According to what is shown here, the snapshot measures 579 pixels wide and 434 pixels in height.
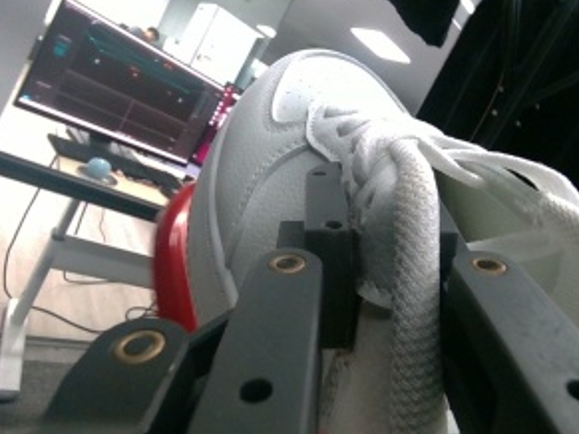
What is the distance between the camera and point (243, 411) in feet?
0.17

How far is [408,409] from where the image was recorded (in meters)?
0.08

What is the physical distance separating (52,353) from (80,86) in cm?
96.2

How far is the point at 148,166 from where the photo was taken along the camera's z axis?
1644mm

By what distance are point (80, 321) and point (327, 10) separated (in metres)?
3.84

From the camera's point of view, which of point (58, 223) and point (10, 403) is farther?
point (58, 223)

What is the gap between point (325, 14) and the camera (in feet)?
14.73

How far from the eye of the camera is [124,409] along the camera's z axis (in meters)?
0.05

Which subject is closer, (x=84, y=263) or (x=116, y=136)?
(x=116, y=136)

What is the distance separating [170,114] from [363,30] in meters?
3.52

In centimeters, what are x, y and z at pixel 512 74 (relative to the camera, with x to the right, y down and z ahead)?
(77.2, -49.3, 140.7)

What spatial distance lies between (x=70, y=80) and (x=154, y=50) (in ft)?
0.93

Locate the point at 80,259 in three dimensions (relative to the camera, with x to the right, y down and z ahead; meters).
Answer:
(-0.778, 0.160, 1.702)

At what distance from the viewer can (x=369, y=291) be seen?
0.295ft

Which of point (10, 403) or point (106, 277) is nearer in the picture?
point (10, 403)

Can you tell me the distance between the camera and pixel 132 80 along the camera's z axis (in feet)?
4.98

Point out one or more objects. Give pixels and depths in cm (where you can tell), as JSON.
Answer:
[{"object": "sneaker", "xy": [311, 122]}, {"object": "monitor", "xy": [126, 84], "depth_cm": 151.3}]

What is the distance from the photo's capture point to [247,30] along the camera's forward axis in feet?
14.75
